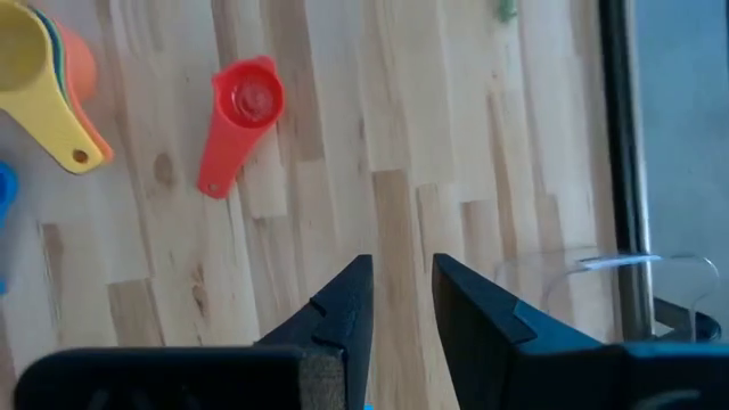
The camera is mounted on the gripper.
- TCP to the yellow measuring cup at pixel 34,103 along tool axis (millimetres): 190
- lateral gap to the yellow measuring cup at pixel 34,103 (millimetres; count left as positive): +265
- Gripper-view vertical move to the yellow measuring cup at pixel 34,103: up
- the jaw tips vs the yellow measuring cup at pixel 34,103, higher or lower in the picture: lower
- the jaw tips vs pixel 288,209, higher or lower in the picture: lower
